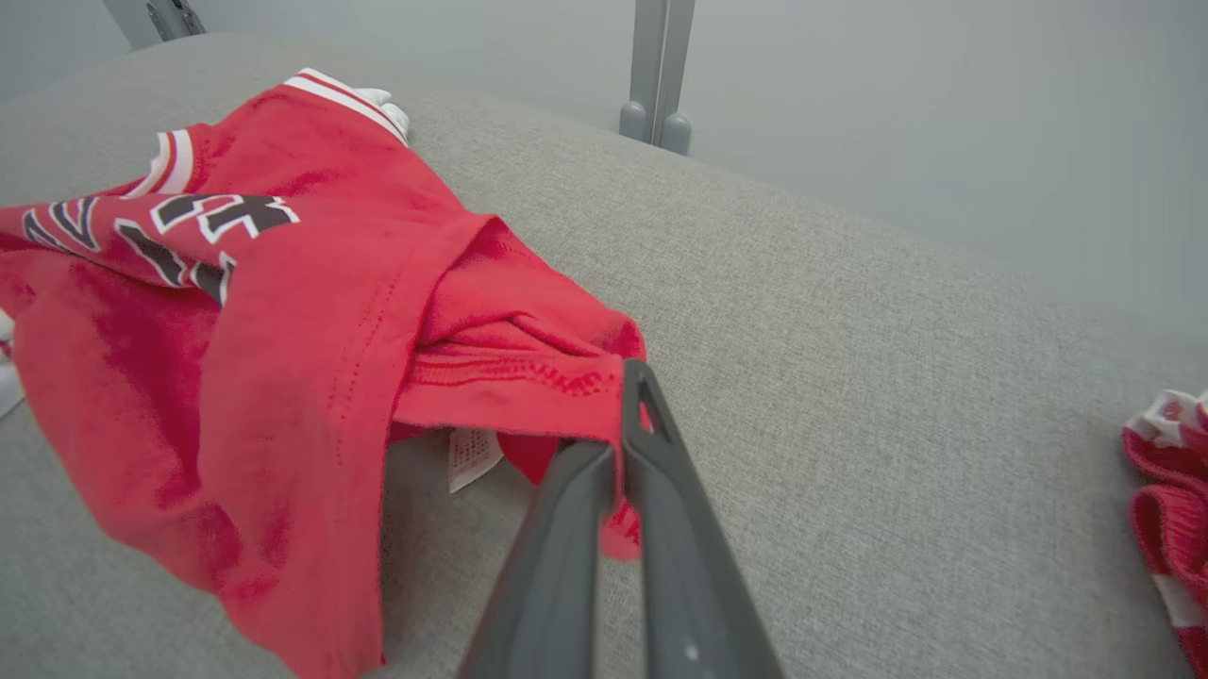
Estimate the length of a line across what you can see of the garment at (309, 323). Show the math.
Real size ≈ 20.3 cm
Opposite edges: (124, 542), (436, 176)
Size in pixels = √((436 - 124)² + (542 - 176)²) = 481 px
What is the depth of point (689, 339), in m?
0.231
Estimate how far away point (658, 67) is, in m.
0.622
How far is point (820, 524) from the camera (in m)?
0.180
